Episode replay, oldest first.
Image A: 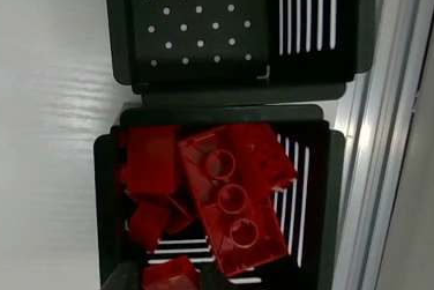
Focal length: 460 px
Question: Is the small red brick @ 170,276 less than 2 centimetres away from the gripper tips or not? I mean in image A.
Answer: Yes.

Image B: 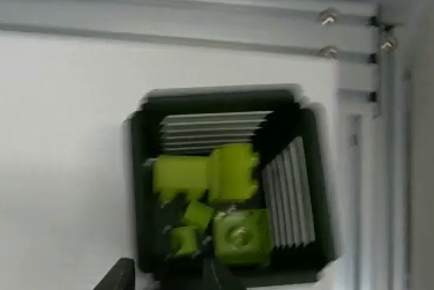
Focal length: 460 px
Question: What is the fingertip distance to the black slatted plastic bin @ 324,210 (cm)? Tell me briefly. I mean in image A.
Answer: About 6.2 centimetres.

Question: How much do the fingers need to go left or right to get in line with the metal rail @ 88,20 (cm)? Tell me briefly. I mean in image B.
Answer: Just about 5.7 centimetres to the left.

